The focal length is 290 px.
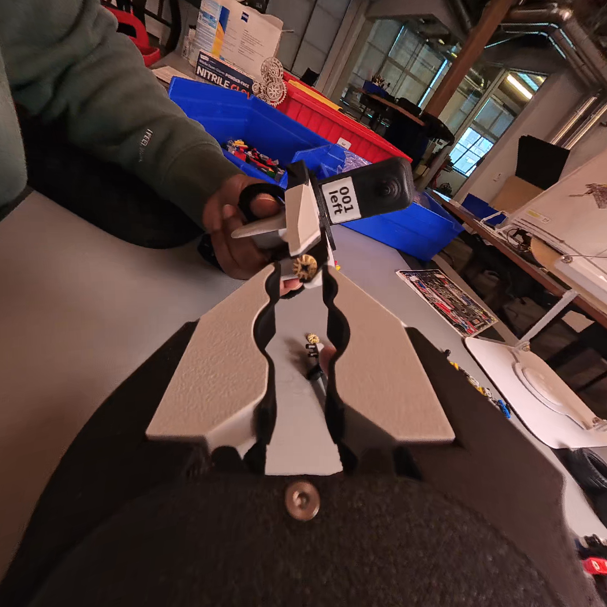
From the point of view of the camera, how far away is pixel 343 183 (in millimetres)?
268

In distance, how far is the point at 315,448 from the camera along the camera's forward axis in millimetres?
215

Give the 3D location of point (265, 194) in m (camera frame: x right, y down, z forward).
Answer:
(-0.027, -0.081, 0.213)

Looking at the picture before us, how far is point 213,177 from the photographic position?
279 mm

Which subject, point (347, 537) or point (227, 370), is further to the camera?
point (227, 370)

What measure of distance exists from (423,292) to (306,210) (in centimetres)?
42.0

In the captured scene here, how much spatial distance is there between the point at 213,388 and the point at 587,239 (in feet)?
1.72

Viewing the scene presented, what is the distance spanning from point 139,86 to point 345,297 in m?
0.33

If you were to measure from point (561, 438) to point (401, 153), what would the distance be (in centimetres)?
76.9

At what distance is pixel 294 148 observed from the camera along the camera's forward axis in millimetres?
671

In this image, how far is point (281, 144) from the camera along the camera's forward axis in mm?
668

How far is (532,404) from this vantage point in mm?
402

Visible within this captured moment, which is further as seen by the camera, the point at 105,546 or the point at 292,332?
the point at 292,332

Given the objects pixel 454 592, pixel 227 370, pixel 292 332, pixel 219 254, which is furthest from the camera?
pixel 292 332

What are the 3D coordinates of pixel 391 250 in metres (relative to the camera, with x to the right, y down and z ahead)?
(0.186, -0.116, 0.620)

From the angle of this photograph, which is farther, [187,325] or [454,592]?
[187,325]

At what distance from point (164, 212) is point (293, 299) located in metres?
0.17

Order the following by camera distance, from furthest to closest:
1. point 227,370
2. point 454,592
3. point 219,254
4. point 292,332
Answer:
point 292,332, point 219,254, point 227,370, point 454,592

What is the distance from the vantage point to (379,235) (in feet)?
2.01

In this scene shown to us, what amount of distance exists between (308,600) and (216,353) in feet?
0.18

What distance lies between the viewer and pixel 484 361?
0.43 meters

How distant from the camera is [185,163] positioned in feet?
0.92

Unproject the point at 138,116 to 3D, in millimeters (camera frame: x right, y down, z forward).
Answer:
(-163, -185, 283)
